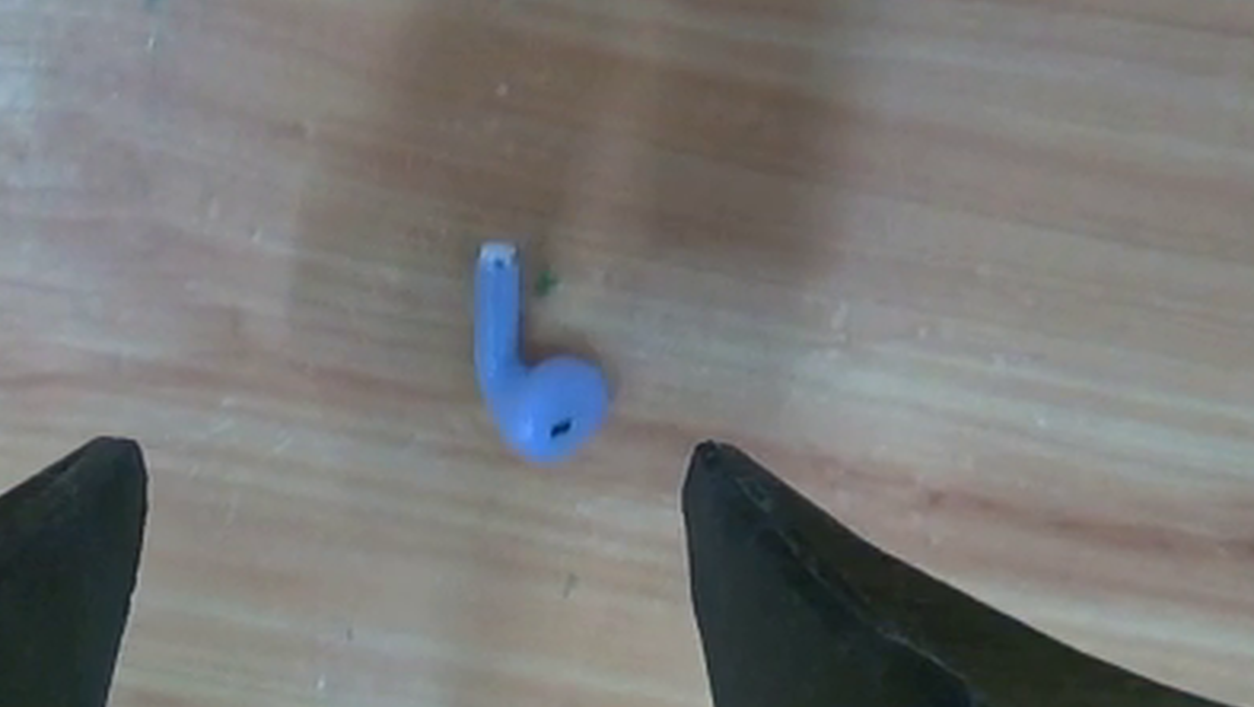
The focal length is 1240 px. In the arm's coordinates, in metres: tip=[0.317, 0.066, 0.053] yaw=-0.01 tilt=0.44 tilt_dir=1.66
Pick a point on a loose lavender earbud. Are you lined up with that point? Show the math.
Loose lavender earbud: pixel (533, 371)
Going straight down, the gripper lands at: (434, 335)
Offset right in the image ≈ 0.014 m
Offset up in the image ≈ -0.004 m
Image right, in the arm's axes = (cos(yaw), sin(yaw)) = (cos(-0.01), sin(-0.01)) = (1.000, -0.010)
Image up, in the arm's axes = (-sin(yaw), cos(yaw)) = (0.010, 1.000)
Move = offset right · image right + offset up · image up = 0.014 · (1.000, -0.010) + (-0.004) · (0.010, 1.000) = (0.014, -0.004) m
Goal = tip + move = (0.317, 0.066) + (0.014, -0.004) = (0.331, 0.062) m
Distance to move = √(0.014² + (-0.004)²) = 0.015 m
Lined up (within 0.02 m)? 0.015 < 0.02, so yes
